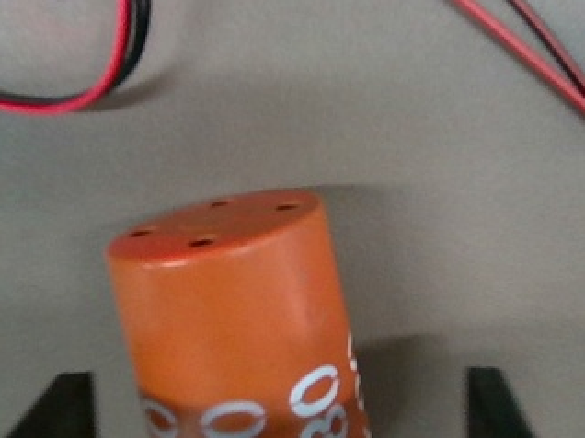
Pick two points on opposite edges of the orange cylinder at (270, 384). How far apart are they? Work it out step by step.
Physical size ~ 4.3 cm
Opposite edges: (144, 411), (356, 366)
Size in pixels = sqrt((356 - 144)**2 + (411 - 366)**2) = 217 px
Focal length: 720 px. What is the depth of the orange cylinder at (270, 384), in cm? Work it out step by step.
Depth = focal length * physical size / size in pixels = 720 * 4.3 / 217 = 14.3 cm
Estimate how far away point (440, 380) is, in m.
0.17
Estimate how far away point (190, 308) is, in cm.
13.0
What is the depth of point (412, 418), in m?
0.18
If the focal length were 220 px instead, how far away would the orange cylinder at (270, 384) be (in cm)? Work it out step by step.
Depth = focal length * physical size / size in pixels = 220 * 4.3 / 217 = 4.4 cm
